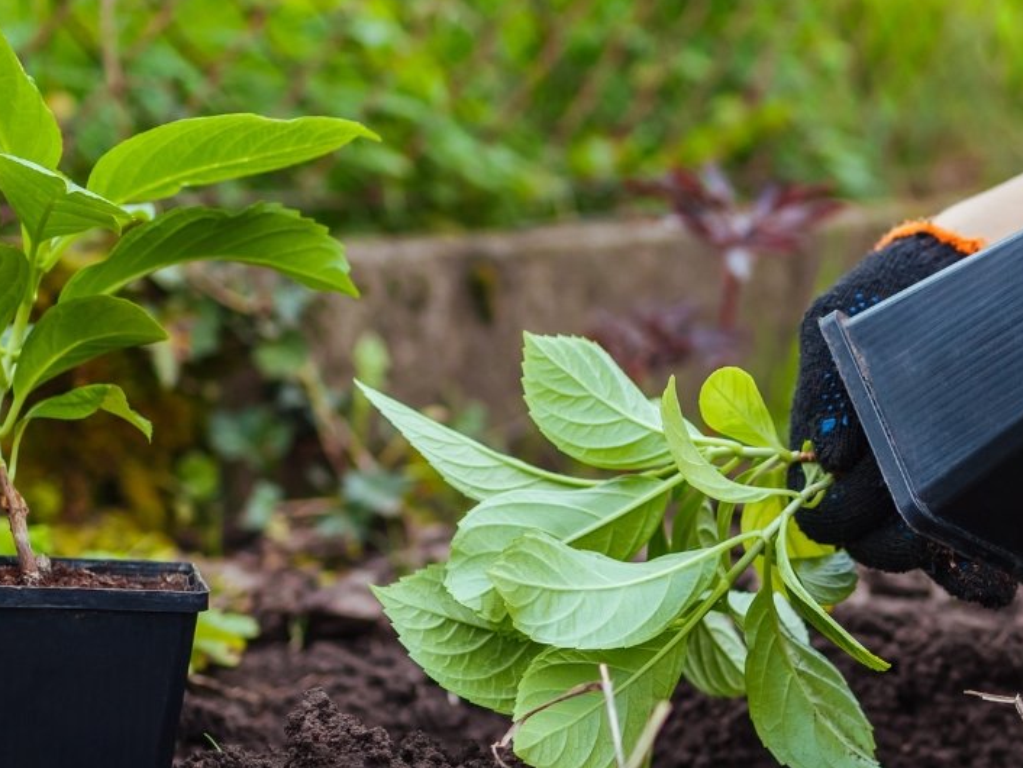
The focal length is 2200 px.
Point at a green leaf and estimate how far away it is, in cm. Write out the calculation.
Location: (225, 244)
Opposite edges: (65, 283), (339, 244)
Size in pixels = sqrt((339 - 65)**2 + (283 - 244)**2) = 277 px
Actual size ~ 9.9 cm
Distance = focal length * actual size / size in pixels = 2200 * 9.9 / 277 = 78.6 cm
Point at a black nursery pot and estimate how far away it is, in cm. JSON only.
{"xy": [1007, 380], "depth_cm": 74.5}
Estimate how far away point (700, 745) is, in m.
0.94
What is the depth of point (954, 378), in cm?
75.4
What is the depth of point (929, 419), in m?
0.75
